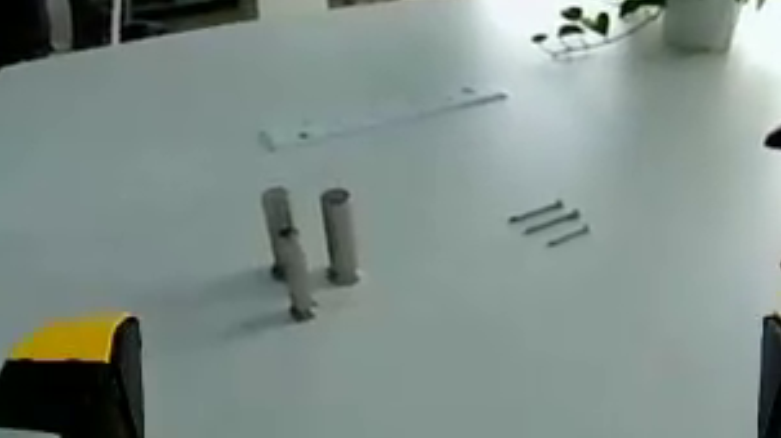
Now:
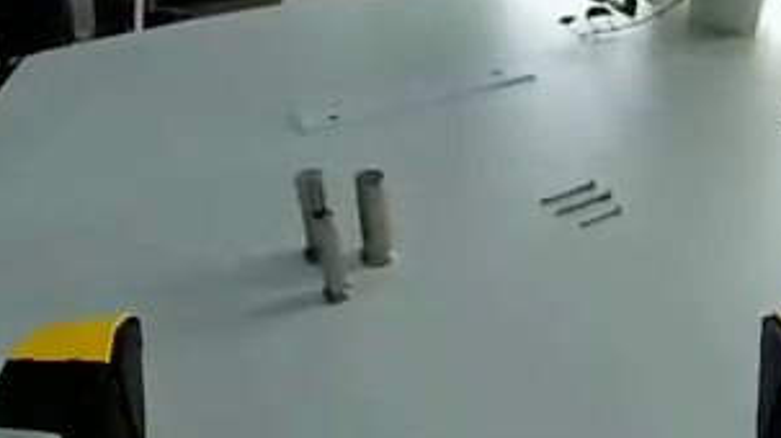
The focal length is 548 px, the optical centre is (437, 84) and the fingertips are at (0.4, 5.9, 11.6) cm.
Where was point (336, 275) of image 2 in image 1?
[302, 293]
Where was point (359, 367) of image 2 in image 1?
[336, 378]
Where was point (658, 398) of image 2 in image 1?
[628, 417]
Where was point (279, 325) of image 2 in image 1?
[248, 342]
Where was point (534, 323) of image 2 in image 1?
[502, 342]
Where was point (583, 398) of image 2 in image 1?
[552, 417]
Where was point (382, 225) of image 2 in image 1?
[349, 244]
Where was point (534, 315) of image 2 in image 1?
[502, 334]
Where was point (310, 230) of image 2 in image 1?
[277, 248]
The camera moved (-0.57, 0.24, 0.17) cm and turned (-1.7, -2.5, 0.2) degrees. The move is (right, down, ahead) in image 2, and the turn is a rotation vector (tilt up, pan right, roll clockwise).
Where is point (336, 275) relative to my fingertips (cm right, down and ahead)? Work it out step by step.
Match in image 1: (302, 293)
Lens distortion: too large to triangulate
Depth by eye ≈ 32.2 cm
Right of the camera ≈ -6.3 cm
Down from the camera ≈ 11.9 cm
Offset = (right, down, depth) − fingertips = (-6.3, 11.9, 32.2) − (0.4, 5.9, 11.6) = (-6.7, 6.0, 20.6) cm
Between the fingers? no
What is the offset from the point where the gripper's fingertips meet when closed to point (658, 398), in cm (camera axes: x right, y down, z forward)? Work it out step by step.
Match in image 1: (628, 417)
Lens distortion: too large to triangulate
Depth by eye ≈ 23.5 cm
Right of the camera ≈ 11.6 cm
Down from the camera ≈ 16.4 cm
Offset = (right, down, depth) − fingertips = (11.6, 16.4, 23.5) − (0.4, 5.9, 11.6) = (11.2, 10.5, 11.9) cm
Between the fingers? no
